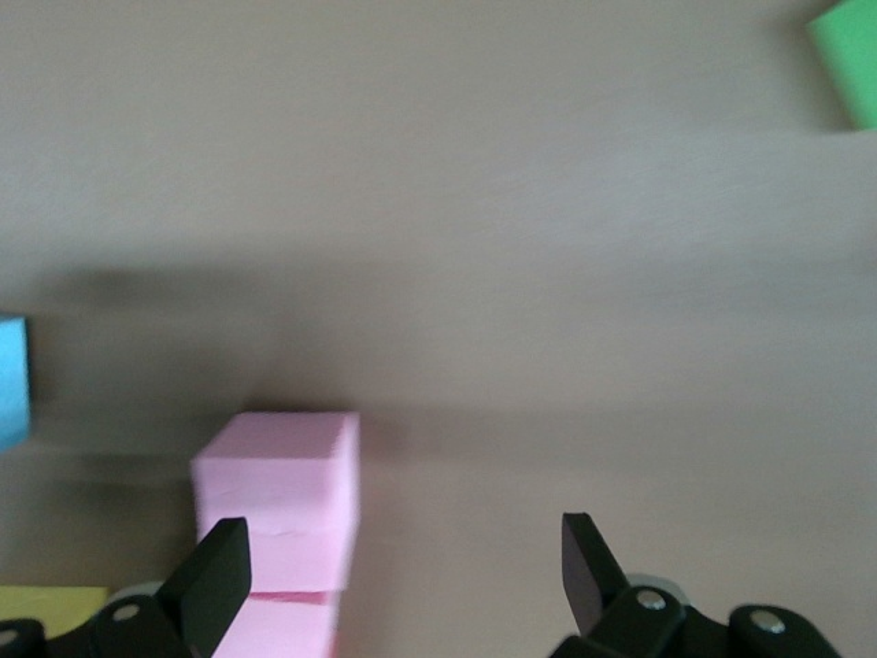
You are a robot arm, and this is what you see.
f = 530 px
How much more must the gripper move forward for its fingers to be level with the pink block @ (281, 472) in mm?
Approx. 57mm
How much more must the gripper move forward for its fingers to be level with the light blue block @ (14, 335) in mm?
Approx. 104mm
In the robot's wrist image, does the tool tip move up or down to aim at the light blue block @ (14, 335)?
Up
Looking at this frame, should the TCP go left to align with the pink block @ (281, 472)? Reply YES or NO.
YES
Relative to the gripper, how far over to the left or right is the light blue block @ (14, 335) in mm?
Left: 199mm
